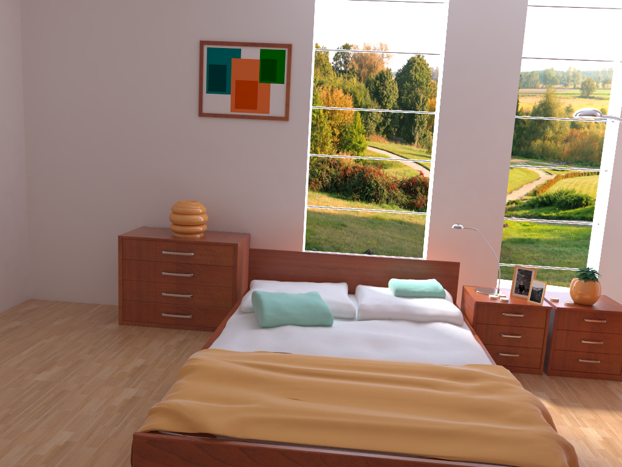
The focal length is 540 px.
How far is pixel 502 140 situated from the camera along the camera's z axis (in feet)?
12.1

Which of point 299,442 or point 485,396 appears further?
point 485,396

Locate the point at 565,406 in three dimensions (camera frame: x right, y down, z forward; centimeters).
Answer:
(133, 91, 282)

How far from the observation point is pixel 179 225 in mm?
3635

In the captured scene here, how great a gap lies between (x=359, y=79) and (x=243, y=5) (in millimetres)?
2250

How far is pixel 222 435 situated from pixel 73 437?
0.86m

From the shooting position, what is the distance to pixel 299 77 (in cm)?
374

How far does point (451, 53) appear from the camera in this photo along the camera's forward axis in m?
3.63

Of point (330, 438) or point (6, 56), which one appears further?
point (6, 56)

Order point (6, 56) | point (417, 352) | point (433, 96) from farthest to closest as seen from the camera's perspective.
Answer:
point (433, 96)
point (6, 56)
point (417, 352)

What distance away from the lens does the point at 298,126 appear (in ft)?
12.4

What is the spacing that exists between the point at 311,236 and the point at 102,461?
402cm

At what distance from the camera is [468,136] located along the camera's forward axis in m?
3.71

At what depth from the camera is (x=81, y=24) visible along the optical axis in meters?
3.80

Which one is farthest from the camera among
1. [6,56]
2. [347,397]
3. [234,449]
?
[6,56]

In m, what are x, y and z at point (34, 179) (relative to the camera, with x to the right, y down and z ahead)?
(-2.06, -0.40, 4.00)

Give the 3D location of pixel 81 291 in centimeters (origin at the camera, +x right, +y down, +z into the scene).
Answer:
(-175, 44, 411)

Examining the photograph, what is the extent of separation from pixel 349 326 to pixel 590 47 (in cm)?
408

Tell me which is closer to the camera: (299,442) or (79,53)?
(299,442)

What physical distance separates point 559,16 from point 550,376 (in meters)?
3.77

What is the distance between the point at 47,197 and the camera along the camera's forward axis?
4016 mm

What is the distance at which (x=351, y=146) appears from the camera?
583cm

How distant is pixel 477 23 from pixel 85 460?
3377 millimetres
